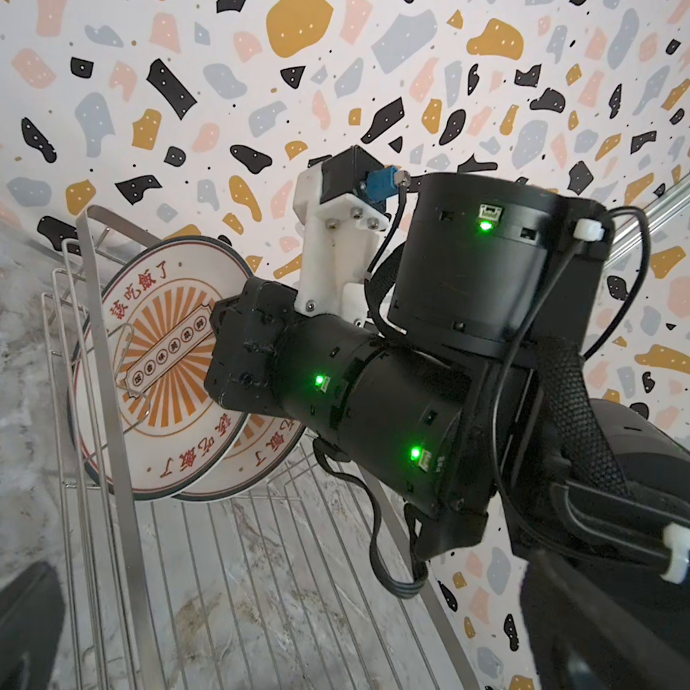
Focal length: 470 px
Question: Determine whether the plate at pixel column 161, row 296 is within 20 cm of the end-effector fingertips. Answer yes or no.
Answer: no

Question: How far does the hand need to go straight ahead to be even with the dish rack at pixel column 231, row 608? No need to be exact. Tell me briefly.
Answer: 19 cm along the approach axis.

Question: In the gripper's frame, where vertically is the dish rack at pixel column 231, row 608 compared with the gripper's line of pointing? No need to be exact. Tell me briefly.
Answer: Target offset 29 cm down.

Question: left or right to line up w/ the dish rack at pixel column 231, row 608? Tell me briefly.
Answer: Confirmed: left.

